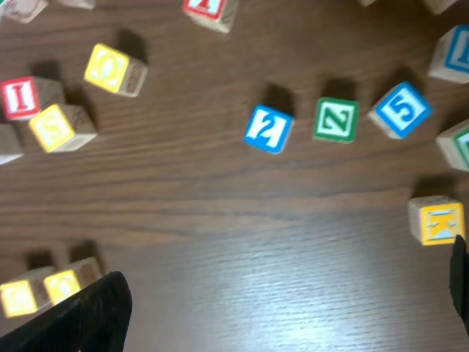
Reading this photo right to left, which comes first, the yellow-topped cube at pixel (437, 213) or the red-lettered cube at pixel (31, 93)? Answer: The yellow-topped cube.
If a divider is placed between the red-lettered cube at pixel (31, 93) and the yellow-topped cube at pixel (437, 213), on which side of it in the image does the yellow-topped cube at pixel (437, 213) end up, left or right? Answer: Right.
